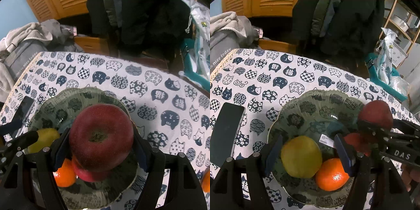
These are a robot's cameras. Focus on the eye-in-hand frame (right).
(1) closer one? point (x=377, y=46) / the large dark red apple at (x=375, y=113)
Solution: It looks like the large dark red apple at (x=375, y=113) is nearer.
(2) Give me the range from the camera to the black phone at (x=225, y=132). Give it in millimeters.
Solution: Around 147mm.
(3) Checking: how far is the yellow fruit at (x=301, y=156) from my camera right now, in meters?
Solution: It's 0.131m away.
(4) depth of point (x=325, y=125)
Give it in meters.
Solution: About 0.234m from the camera.
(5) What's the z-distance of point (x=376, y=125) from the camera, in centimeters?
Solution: 12.1cm from the camera.
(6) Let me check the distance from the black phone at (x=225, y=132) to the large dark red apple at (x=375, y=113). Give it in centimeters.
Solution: Roughly 30.1cm.
